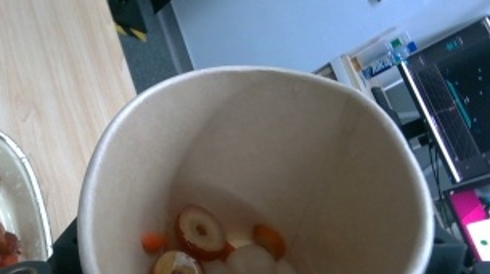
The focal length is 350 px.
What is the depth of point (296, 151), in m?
0.11
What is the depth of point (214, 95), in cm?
9.9
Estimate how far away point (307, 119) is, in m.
0.10
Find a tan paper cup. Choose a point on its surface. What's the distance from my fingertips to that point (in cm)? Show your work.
Where the fingertips would meet: pixel (238, 202), depth ≈ 11.2 cm
Tan paper cup: pixel (262, 145), depth ≈ 11.6 cm
Ahead = object depth - fingertip depth = 11.6 - 11.2 = 0.4 cm
Right of the fingertips ≈ 0.8 cm
Down from the fingertips ≈ -1.9 cm
Straight-line distance = √(ahead² + right² + down²) = √(0.4² + 0.8² + (-1.9)²) = 2.1 cm
